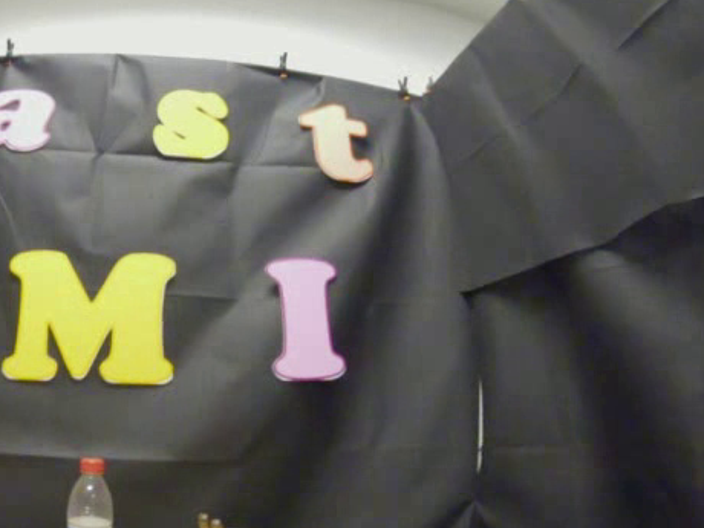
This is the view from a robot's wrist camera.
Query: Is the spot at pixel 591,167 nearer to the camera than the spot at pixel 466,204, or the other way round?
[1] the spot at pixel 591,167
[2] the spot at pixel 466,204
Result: 1
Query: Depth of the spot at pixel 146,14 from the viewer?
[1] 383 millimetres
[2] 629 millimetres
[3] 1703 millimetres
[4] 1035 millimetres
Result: 3
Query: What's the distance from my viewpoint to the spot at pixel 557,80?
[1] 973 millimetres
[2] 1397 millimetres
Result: 1
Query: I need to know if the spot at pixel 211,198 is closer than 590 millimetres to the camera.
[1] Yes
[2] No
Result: 2
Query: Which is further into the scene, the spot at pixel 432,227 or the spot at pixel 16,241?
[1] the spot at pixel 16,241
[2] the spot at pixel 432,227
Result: 2
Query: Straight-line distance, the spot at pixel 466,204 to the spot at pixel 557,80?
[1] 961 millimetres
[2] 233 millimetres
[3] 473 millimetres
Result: 3
